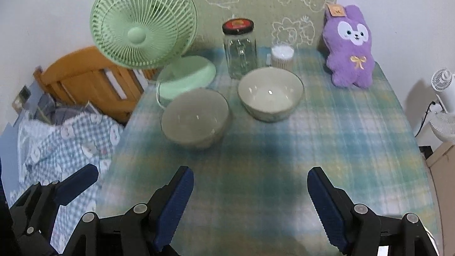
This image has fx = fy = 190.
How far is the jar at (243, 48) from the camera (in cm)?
43.3
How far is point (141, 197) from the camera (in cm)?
30.6
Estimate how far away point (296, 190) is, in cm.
30.6
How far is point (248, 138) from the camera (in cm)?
37.8
